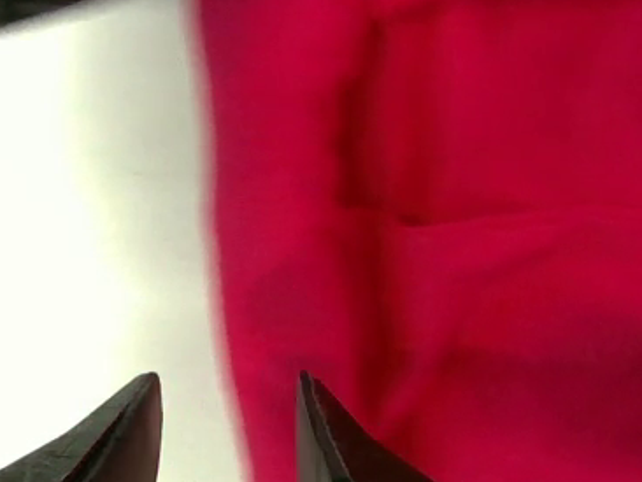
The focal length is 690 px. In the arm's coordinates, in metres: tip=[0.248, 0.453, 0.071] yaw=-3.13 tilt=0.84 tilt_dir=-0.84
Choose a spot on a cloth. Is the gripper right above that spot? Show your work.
Cloth: pixel (507, 111)
Going straight down, the gripper lands at: (321, 347)
Gap right in the picture: about 0.038 m
Gap up in the picture: about 0.060 m
Picture right, in the arm's axes = (cos(yaw), sin(yaw)) = (cos(-3.13), sin(-3.13)) = (-1.000, -0.012)
Picture up, in the arm's axes = (-sin(yaw), cos(yaw)) = (0.012, -1.000)
Move = gap right * picture right + gap up * picture up = 0.038 * (-1.000, -0.012) + 0.060 * (0.012, -1.000) = (-0.037, -0.060) m
Goal = tip + move = (0.248, 0.453) + (-0.037, -0.060) = (0.211, 0.393) m
Length of the move = sqrt((-0.037)^2 + (-0.060)^2) = 0.070 m
Lined up (within 0.02 m)? 0.070 >= 0.02, so no
